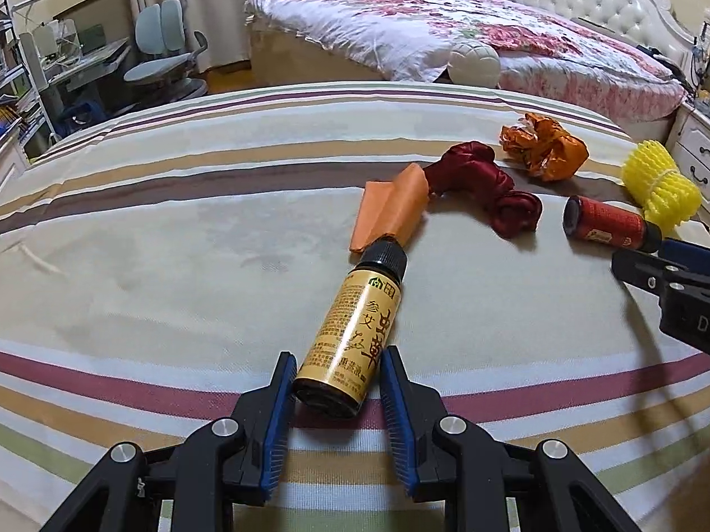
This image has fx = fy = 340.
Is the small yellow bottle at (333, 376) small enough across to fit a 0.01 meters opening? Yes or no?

No

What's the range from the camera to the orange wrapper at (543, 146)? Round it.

0.19 meters

